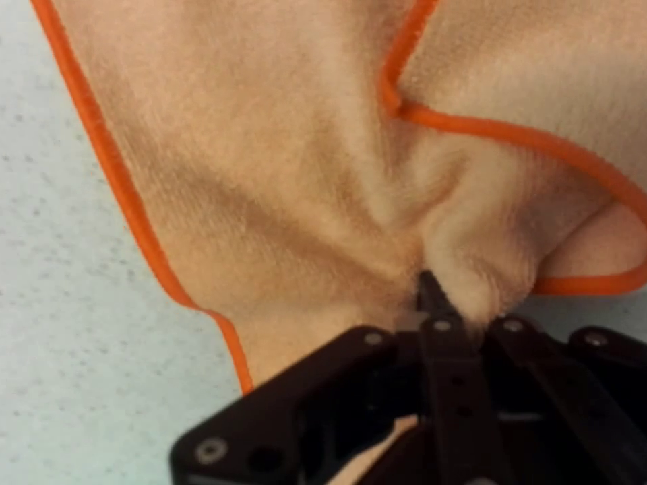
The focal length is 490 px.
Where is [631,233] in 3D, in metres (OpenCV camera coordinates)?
(0.094, -0.003, 0.145)

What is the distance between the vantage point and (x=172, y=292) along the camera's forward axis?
0.165m

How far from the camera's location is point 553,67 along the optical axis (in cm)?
12.7

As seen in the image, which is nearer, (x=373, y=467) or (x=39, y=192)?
(x=373, y=467)

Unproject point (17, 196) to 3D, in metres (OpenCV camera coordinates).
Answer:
(-0.108, -0.016, 0.181)

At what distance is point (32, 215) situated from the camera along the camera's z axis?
18.3 centimetres

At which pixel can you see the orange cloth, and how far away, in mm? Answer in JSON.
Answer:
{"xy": [222, 168], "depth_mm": 153}

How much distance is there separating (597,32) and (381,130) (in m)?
0.061

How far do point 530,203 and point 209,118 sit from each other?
0.096 metres

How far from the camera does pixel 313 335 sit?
0.539ft

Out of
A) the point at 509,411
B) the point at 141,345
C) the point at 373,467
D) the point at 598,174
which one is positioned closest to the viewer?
the point at 373,467

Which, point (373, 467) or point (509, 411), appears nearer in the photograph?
point (373, 467)

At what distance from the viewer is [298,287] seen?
0.160 m

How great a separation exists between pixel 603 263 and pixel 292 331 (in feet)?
0.336

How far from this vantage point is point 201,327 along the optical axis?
19.3cm

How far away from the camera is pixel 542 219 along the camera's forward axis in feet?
0.452

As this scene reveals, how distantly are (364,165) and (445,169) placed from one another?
0.077 feet

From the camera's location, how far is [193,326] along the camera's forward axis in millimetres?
193
